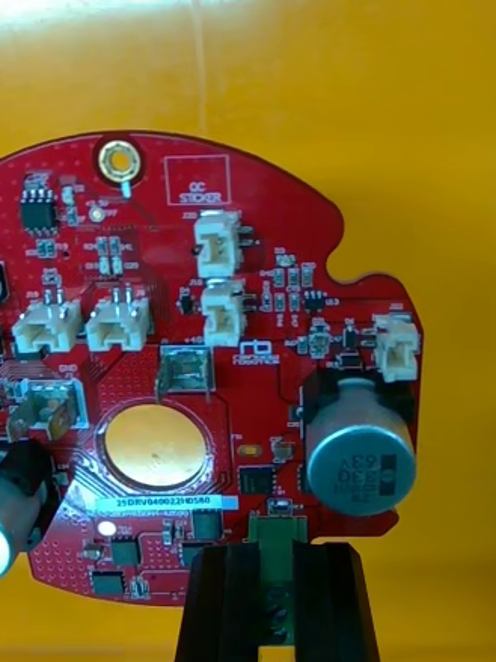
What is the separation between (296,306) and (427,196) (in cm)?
7.6

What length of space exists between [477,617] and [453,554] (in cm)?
3.0

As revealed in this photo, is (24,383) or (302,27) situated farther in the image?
(302,27)

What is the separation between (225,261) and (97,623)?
0.187 m

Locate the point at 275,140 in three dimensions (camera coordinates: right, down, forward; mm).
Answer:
(7, -52, 158)

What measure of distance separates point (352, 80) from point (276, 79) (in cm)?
2.0

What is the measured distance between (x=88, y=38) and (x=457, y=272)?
0.120 meters

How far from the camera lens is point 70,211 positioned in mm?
100

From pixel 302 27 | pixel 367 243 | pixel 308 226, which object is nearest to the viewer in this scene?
pixel 308 226

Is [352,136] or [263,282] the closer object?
[263,282]

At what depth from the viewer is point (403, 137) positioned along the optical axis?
0.154 meters

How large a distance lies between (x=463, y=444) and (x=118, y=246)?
0.444 feet

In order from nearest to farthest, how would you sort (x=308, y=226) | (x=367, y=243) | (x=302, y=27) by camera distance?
(x=308, y=226), (x=302, y=27), (x=367, y=243)

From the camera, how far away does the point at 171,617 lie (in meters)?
0.228

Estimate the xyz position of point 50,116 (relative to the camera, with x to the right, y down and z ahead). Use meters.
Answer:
(-0.054, -0.059, 0.161)

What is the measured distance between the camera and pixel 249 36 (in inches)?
5.83

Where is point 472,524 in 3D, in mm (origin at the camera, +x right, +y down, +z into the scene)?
(75, 65, 200)

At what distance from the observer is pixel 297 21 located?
145 mm

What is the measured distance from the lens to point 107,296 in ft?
0.345

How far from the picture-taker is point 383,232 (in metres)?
0.164

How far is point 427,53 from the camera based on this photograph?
145 millimetres

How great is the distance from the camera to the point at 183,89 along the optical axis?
0.508ft
